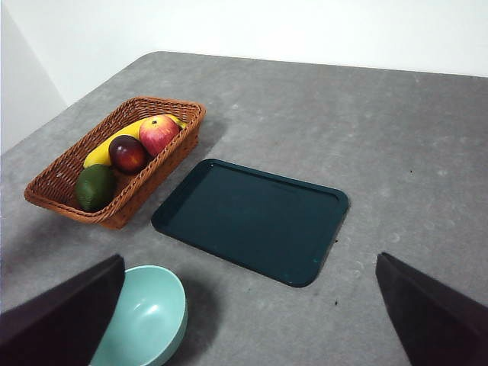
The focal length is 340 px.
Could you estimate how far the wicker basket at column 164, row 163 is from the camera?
0.56 metres.

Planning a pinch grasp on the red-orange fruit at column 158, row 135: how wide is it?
Close to 0.07 metres.

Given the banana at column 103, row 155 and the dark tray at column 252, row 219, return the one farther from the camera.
The banana.

